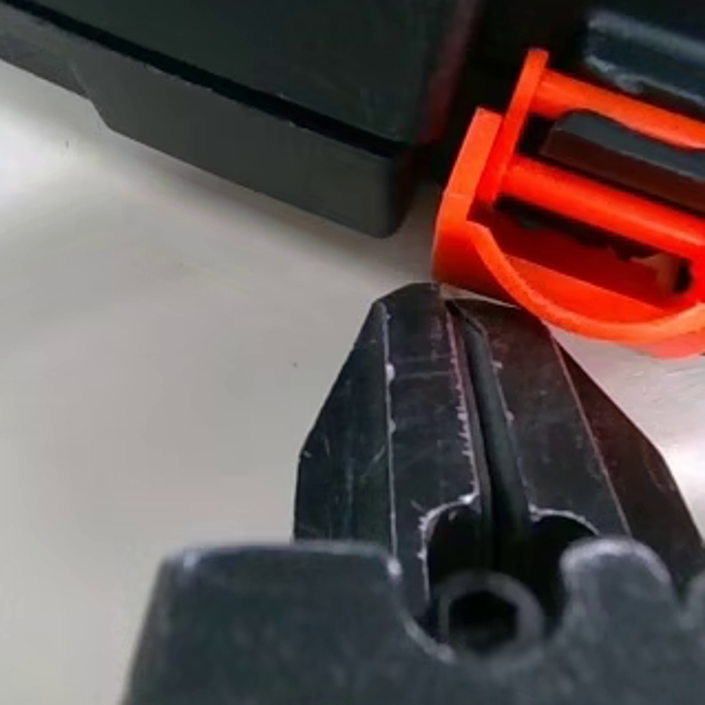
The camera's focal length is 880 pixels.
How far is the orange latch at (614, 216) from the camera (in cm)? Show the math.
Physical size ≈ 2.1 cm
Opposite edges: (575, 329), (653, 104)
Apparent size = sqrt((653 - 575)^2 + (329 - 104)^2) = 238 px
Distance from the camera = focal length * physical size / apparent size = 880 * 2.1 / 238 = 7.8 cm
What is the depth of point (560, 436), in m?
0.070
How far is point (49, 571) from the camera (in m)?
0.100
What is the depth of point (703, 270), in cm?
7.7
